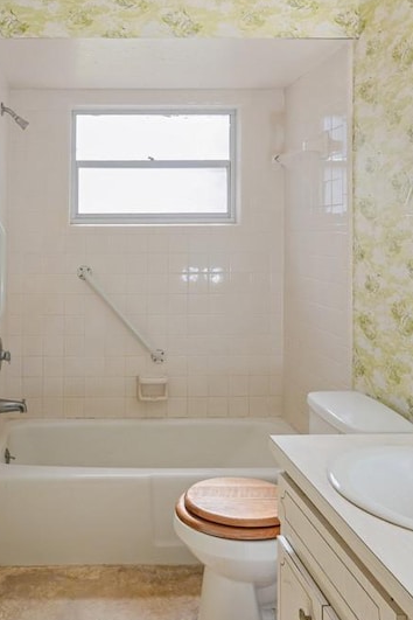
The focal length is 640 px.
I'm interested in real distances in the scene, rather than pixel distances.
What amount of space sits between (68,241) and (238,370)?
3.79 ft

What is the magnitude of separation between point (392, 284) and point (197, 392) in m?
1.51

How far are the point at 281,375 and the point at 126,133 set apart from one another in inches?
62.0

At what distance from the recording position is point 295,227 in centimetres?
329

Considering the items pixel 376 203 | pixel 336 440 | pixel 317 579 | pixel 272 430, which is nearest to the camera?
pixel 317 579

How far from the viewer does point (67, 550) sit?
8.56ft

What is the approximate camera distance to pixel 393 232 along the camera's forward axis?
7.43 feet

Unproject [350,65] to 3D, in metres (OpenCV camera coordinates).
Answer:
(0.58, -0.99, 2.60)

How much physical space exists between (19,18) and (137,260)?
4.34 feet

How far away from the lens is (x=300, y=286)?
3.23 m

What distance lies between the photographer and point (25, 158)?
11.0 feet

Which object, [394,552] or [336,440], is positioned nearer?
[394,552]

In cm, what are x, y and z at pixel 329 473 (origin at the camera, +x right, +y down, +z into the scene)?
(26, 34, 135)

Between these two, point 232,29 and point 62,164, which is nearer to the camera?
point 232,29

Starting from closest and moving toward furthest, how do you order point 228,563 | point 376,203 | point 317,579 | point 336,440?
point 317,579
point 336,440
point 228,563
point 376,203

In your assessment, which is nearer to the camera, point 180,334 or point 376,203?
point 376,203

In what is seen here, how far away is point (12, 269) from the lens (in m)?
3.38

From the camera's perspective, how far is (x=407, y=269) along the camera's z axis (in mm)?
2170

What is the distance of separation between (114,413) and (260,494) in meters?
1.45

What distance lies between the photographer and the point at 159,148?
351cm

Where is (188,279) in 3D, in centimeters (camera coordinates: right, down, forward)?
(-10, -16, 347)

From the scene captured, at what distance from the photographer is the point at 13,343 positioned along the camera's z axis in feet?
11.1

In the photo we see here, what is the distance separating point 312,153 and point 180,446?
163cm
